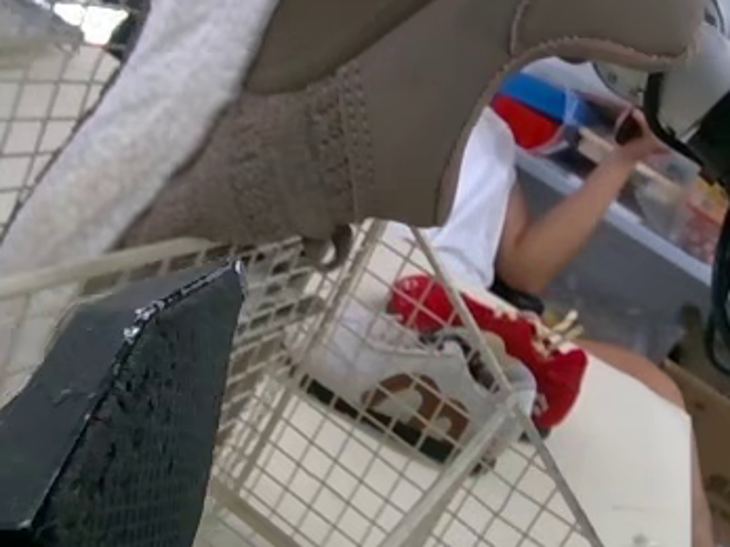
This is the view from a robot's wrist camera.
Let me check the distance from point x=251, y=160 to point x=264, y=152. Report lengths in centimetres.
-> 0.4 centimetres.
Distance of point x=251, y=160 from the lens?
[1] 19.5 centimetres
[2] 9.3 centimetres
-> 1
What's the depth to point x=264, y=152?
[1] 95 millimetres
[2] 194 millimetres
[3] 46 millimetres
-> 2
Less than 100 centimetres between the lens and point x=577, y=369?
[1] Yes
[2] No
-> 1
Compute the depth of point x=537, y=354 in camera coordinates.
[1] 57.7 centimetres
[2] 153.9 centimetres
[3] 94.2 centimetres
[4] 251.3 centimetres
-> 1
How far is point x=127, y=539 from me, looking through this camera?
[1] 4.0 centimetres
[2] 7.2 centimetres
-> 2
